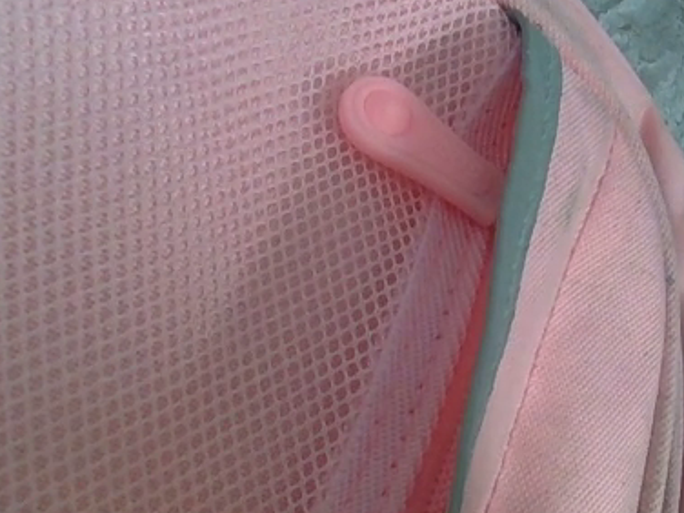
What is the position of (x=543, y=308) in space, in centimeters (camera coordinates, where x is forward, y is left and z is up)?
(10.5, -3.0, -0.8)

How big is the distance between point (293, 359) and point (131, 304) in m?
0.022

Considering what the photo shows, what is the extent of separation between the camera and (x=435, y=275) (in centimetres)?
10.9

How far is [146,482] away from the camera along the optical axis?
86 mm

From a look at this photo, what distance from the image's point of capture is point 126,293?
8.9 cm

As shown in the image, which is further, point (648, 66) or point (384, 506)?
point (648, 66)

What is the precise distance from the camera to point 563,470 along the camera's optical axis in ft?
0.343

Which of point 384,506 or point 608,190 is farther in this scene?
point 608,190

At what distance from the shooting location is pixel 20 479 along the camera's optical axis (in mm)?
80

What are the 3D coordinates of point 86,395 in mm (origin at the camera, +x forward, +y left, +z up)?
(84, 29, -16)

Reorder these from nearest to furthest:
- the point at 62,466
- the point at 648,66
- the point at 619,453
the point at 62,466, the point at 619,453, the point at 648,66

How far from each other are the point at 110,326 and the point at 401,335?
0.135 ft

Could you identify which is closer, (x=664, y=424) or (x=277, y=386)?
(x=277, y=386)

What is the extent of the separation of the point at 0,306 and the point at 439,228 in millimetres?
61

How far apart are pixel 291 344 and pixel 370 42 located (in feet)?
0.160

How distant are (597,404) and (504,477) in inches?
0.86

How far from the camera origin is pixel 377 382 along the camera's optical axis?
10.3 centimetres

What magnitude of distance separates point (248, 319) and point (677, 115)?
0.223 m

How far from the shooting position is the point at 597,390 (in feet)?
0.362

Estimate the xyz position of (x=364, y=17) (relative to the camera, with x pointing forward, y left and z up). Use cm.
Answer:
(11.3, -0.4, 3.7)

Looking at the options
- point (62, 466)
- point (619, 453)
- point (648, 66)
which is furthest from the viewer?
point (648, 66)

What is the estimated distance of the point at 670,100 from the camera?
260mm

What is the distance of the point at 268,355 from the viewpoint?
9.7 centimetres
